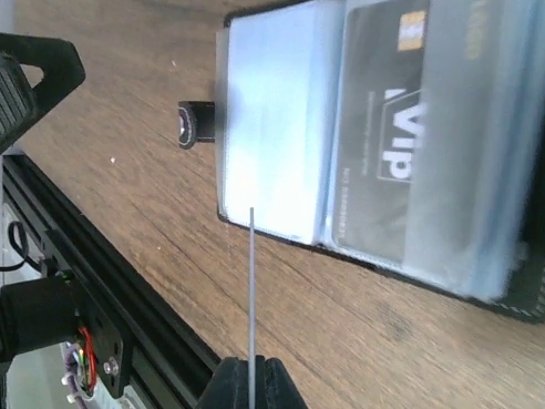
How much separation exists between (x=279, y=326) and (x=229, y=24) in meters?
0.147

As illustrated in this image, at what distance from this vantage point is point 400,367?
0.548 feet

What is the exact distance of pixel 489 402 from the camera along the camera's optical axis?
5.69 inches

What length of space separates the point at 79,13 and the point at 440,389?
36.8 cm

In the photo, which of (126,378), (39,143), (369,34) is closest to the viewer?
(369,34)

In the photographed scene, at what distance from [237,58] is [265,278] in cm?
10.7

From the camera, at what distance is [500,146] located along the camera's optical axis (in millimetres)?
125

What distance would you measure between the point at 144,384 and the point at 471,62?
312mm

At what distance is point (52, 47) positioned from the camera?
0.156 metres

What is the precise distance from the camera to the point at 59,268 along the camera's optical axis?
1.339 feet

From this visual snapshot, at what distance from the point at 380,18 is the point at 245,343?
16.9 cm

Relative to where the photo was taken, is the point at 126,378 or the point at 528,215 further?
the point at 126,378

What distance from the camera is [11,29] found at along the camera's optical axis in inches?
19.59

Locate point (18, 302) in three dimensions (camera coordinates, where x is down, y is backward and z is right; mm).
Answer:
(82, -343, -213)

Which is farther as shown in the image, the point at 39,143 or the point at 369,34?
the point at 39,143

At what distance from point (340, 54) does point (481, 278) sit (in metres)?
0.092

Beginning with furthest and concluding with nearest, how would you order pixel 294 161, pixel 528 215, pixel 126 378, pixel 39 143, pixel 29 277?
pixel 29 277 → pixel 39 143 → pixel 126 378 → pixel 294 161 → pixel 528 215

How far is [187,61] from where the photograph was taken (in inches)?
9.80

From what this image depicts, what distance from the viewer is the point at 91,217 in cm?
37.2

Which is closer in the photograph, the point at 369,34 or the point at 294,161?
the point at 369,34

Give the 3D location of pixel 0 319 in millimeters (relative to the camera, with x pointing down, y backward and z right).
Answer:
(93, -329, -220)

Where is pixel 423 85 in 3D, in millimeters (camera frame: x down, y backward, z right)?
(-36, -138, 46)

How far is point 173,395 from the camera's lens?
290 millimetres
